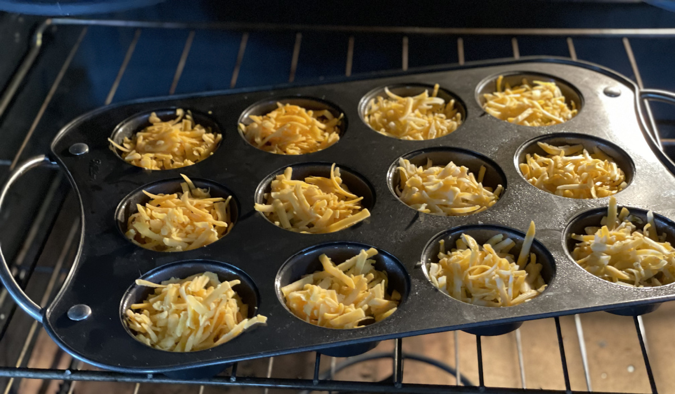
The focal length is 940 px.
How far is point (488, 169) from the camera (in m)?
0.560
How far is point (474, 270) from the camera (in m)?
0.499
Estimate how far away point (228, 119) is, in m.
0.599
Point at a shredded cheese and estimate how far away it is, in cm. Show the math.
Location: (189, 314)
Edges: (125, 319), (265, 317)
Apparent size = √((265 − 125)² + (319 − 317)²) = 140 px
True size ≈ 7.2 cm
Distance = focal length × true size / apparent size = 940 × 7.2 / 140 = 48.3 cm
